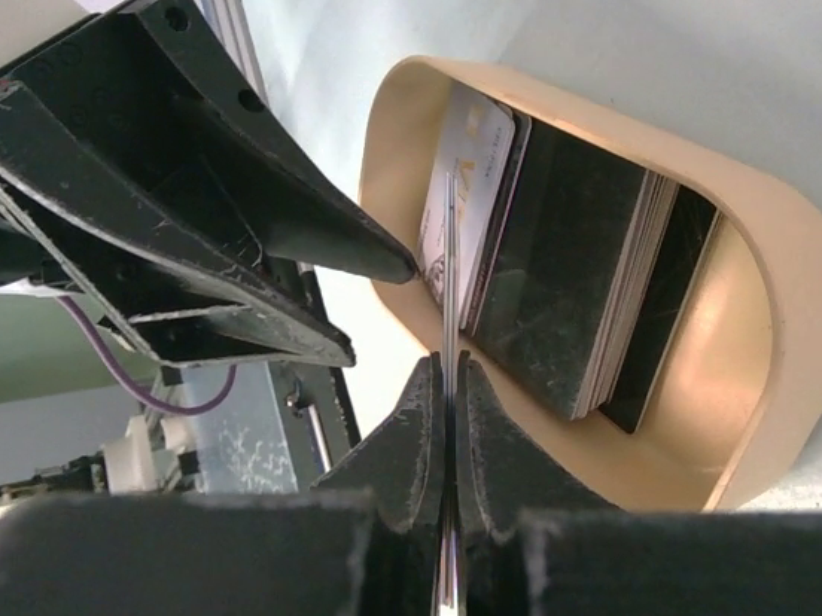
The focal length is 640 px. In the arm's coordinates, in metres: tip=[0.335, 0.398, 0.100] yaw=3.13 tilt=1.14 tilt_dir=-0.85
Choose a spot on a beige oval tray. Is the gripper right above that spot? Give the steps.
Beige oval tray: at (752, 368)
Going straight down, the gripper lands at: (664, 329)
Error right in the picture ≈ 0.026 m
Error up in the picture ≈ -0.007 m
Picture right, in the arm's axes = (cos(yaw), sin(yaw)) = (cos(3.13), sin(3.13)) = (-1.000, 0.012)
Picture up, in the arm's axes = (-sin(yaw), cos(yaw)) = (-0.012, -1.000)
Move = error right · picture right + error up · picture up = 0.026 · (-1.000, 0.012) + (-0.007) · (-0.012, -1.000) = (-0.026, 0.007) m
Goal = tip + move = (0.335, 0.398) + (-0.026, 0.007) = (0.309, 0.405) m
Length of the move = √((-0.026)² + 0.007²) = 0.027 m
Lined up (within 0.02 m)? 0.027 ≥ 0.02, so no
